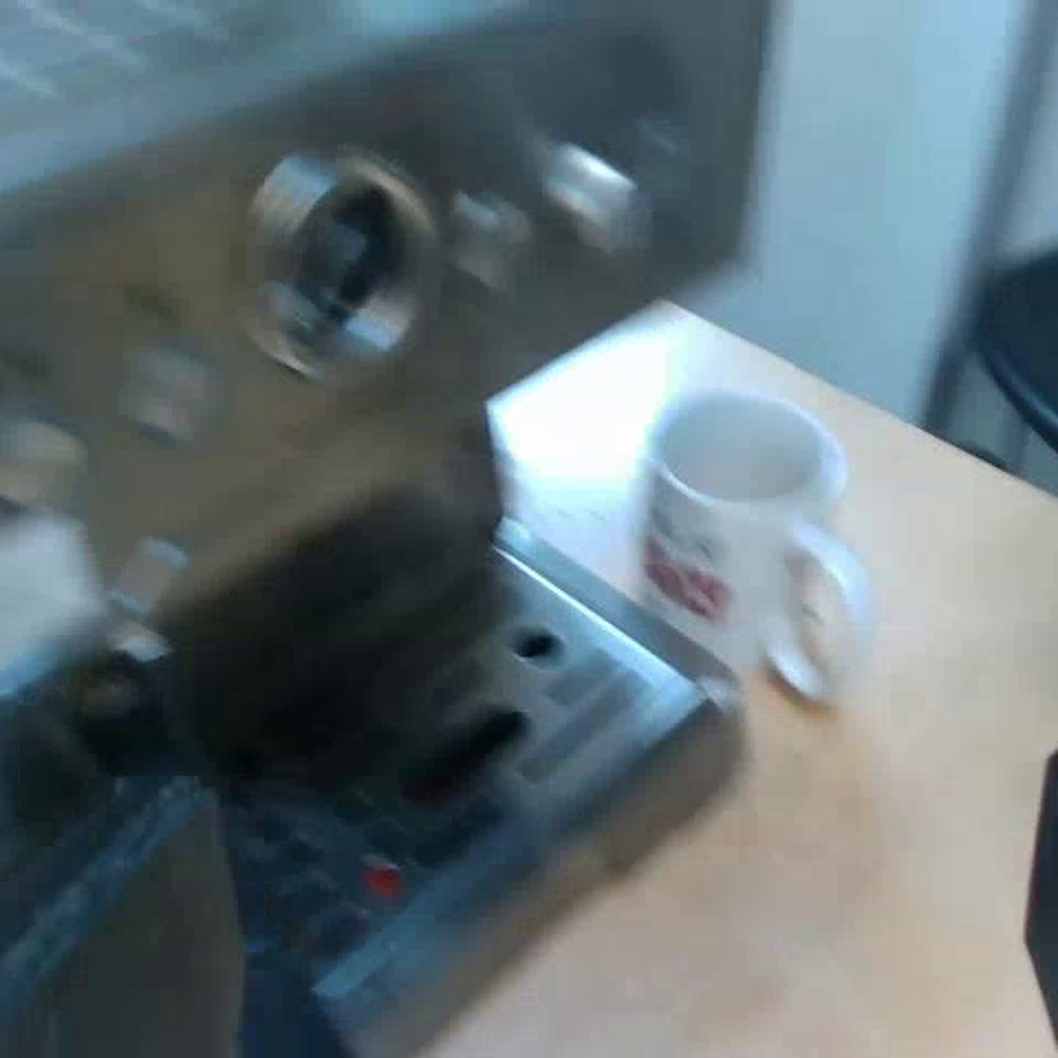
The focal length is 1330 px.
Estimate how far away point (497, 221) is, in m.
0.295
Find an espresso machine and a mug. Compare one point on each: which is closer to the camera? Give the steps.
Espresso machine: pixel (261, 737), depth ~ 46.7 cm
Mug: pixel (750, 574), depth ~ 53.5 cm
Compare the depths: 46.7 < 53.5
Closer to the camera: espresso machine
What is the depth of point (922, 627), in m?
0.611
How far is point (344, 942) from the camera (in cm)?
41.1
